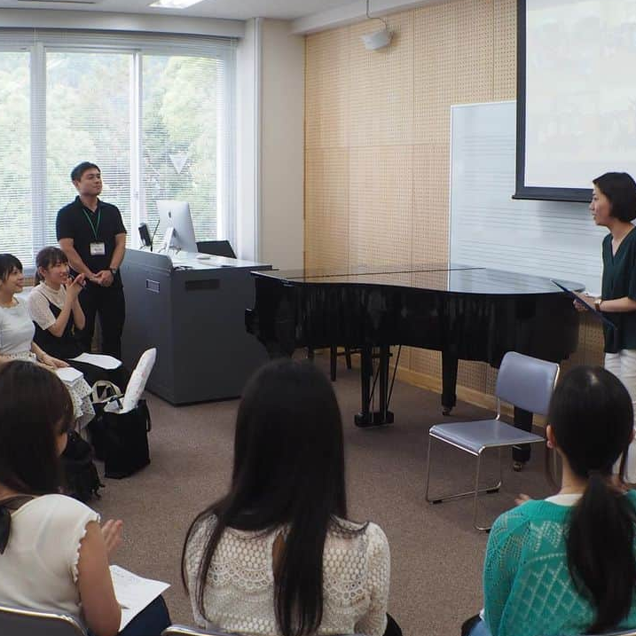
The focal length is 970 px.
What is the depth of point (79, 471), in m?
4.664
